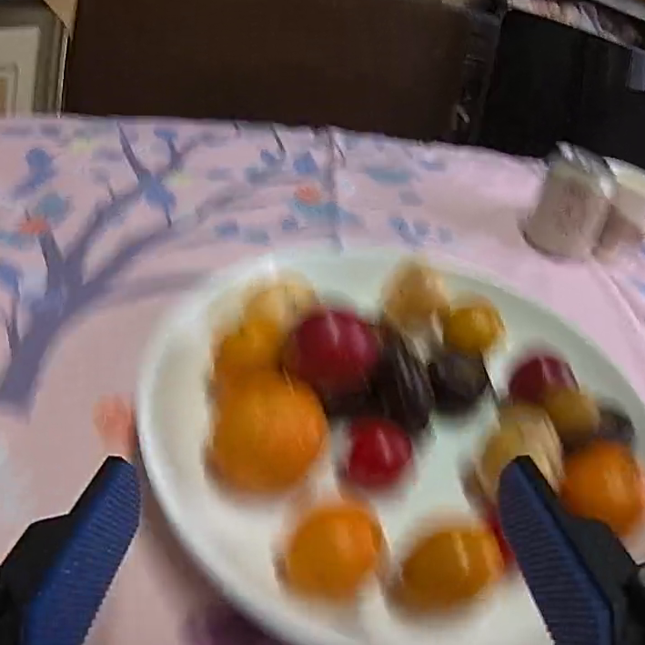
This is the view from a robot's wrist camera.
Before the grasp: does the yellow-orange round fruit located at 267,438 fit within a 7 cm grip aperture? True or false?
True.
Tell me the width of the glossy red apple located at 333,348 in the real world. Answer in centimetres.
About 3.8 cm.
